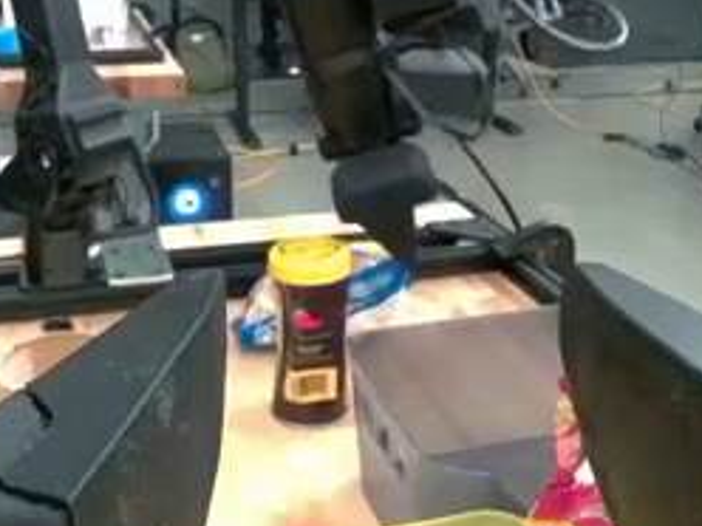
nearer of the spot at pixel x=692, y=255 and the spot at pixel x=505, y=281:
the spot at pixel x=505, y=281
nearer of the spot at pixel x=666, y=9 and the spot at pixel x=140, y=363:
the spot at pixel x=140, y=363
nearer of the spot at pixel x=428, y=425 and the spot at pixel x=536, y=131:
the spot at pixel x=428, y=425
